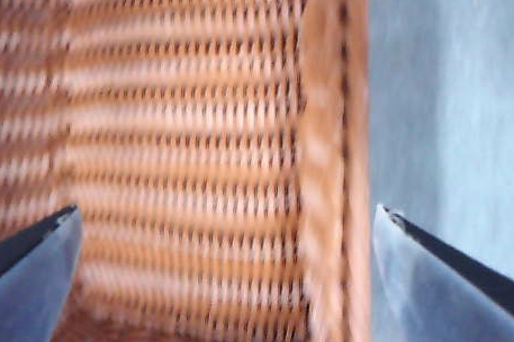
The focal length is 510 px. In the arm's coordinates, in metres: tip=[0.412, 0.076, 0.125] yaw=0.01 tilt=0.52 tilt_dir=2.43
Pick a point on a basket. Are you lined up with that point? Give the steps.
Basket: pixel (324, 78)
Spot straight below the gripper: (308, 182)
Gap right in the picture ≈ 0.010 m
Gap up in the picture ≈ 0.039 m
Picture right, in the arm's axes = (cos(yaw), sin(yaw)) = (cos(0.01), sin(0.01)) = (1.000, 0.010)
Picture up, in the arm's axes = (-sin(yaw), cos(yaw)) = (-0.010, 1.000)
Move = gap right · picture right + gap up · picture up = 0.010 · (1.000, 0.010) + 0.039 · (-0.010, 1.000) = (0.010, 0.039) m
Goal = tip + move = (0.412, 0.076) + (0.010, 0.039) = (0.422, 0.115) m
Distance to move = √(0.010² + 0.039²) = 0.040 m
Lined up (within 0.02 m)? 0.040 ≥ 0.02, so no
